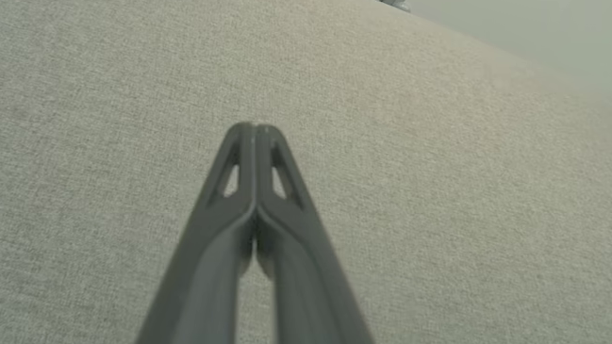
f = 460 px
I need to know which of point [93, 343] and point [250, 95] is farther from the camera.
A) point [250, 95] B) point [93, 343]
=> A
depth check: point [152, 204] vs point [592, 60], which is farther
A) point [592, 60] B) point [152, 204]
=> A
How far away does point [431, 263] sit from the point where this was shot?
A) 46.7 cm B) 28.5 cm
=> B
